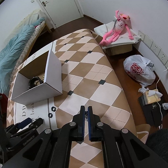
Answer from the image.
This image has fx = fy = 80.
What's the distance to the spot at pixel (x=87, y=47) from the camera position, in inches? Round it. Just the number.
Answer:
10
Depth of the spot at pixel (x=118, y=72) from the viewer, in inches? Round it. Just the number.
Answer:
26
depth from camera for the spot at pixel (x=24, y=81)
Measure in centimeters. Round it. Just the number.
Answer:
26
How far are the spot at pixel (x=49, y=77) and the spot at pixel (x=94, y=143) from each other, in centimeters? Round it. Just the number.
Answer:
17
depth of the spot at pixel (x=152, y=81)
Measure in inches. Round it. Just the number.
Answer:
19
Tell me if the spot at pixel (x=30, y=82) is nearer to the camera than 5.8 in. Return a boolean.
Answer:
false
